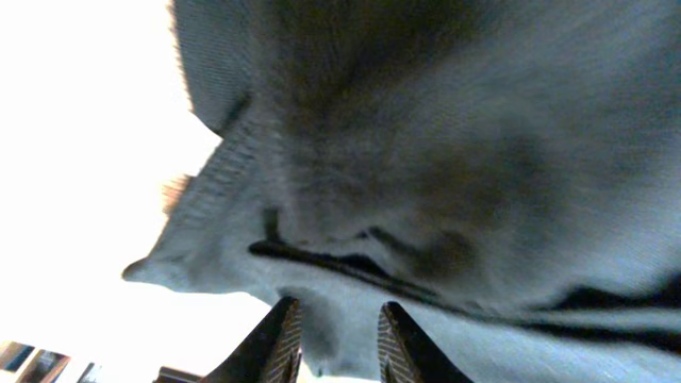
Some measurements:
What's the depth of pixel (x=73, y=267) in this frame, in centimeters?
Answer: 20.5 cm
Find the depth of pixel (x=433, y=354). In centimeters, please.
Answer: 6.3 cm
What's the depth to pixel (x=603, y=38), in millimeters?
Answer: 68 mm
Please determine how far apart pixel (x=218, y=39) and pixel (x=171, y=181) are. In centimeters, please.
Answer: 6.8 cm
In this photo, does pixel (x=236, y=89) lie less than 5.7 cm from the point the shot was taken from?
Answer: No
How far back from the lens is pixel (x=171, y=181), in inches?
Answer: 5.2 in
